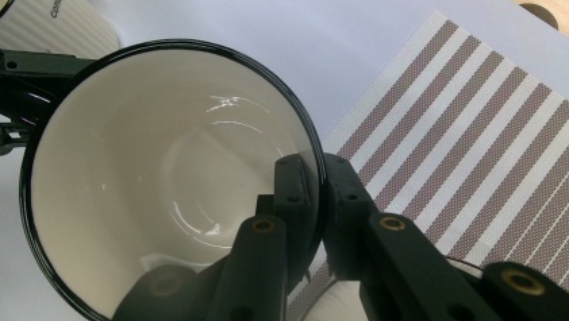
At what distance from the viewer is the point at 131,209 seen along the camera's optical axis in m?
0.129

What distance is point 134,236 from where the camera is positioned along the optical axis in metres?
0.121

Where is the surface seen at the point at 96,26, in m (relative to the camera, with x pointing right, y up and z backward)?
(-0.145, 0.104, -0.224)

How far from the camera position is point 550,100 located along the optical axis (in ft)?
0.788

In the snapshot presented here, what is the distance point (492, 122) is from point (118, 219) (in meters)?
0.272

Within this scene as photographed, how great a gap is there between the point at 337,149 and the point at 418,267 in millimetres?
186

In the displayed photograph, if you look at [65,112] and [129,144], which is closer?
[65,112]

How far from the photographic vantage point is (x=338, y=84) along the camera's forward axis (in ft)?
0.810

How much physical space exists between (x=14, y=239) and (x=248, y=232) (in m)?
0.271

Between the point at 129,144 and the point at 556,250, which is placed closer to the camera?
the point at 129,144

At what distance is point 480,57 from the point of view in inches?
9.73

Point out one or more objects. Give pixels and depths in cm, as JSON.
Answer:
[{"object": "mug", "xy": [165, 174], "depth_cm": 15.1}]

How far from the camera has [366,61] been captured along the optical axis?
25.0cm

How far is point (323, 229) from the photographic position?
8.8 centimetres

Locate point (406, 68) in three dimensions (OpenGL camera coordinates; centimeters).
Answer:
(10.3, 7.8, -24.7)

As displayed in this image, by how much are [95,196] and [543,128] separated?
0.311m

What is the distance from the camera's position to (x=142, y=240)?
124mm

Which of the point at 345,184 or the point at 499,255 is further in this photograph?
the point at 499,255
